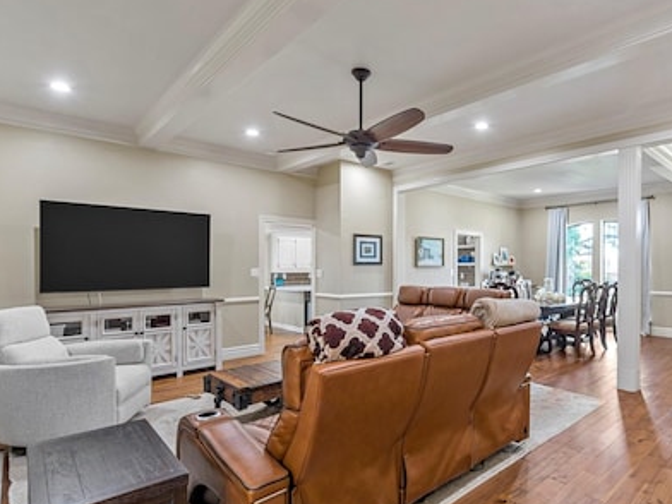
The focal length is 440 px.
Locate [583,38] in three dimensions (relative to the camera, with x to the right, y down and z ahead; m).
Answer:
(1.70, -1.46, 2.82)

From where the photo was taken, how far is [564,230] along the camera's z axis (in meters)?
8.36

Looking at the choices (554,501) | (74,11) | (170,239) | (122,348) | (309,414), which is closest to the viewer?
(309,414)

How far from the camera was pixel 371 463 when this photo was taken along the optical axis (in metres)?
2.02

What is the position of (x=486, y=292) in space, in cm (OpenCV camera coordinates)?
(172, 46, 477)

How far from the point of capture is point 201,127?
17.8 ft

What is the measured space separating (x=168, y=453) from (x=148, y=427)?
317 millimetres

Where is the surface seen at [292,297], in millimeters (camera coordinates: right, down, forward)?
(-813, 956, 9377)

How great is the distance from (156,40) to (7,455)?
3.07 meters

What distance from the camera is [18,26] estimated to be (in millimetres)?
3424

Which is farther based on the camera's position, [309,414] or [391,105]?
[391,105]

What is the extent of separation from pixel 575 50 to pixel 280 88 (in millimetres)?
2461

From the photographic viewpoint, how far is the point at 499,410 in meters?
2.73

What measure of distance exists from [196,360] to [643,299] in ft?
23.2

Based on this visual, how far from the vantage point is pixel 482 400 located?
2556mm

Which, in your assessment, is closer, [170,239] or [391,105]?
[391,105]

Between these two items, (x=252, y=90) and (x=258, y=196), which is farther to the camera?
(x=258, y=196)

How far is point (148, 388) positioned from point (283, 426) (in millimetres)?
2566

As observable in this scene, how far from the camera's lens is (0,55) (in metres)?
3.90

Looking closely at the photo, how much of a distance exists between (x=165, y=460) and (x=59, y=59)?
348 cm

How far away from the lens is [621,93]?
3.60 meters

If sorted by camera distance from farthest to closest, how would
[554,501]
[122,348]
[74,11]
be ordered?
[122,348]
[74,11]
[554,501]

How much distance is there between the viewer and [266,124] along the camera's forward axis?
16.9 feet
